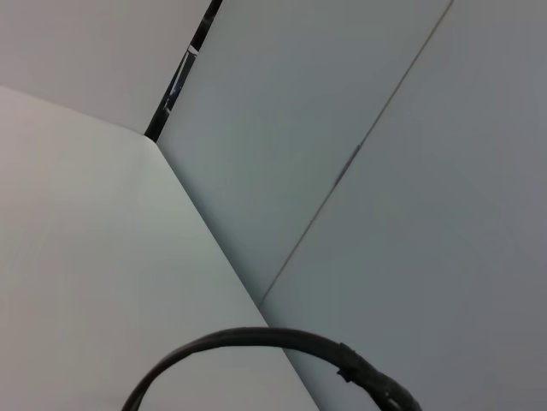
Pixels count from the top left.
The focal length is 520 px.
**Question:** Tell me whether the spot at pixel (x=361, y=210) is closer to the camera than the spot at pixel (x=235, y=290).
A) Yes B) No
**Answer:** A

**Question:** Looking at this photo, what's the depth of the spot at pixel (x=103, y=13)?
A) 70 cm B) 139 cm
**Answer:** A

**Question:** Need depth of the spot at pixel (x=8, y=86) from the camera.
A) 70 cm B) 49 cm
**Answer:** A

